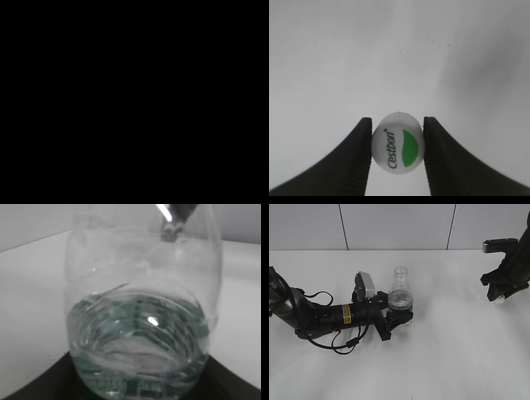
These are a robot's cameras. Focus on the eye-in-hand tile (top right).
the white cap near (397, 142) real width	1.1 inches
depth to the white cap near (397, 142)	4.1 inches
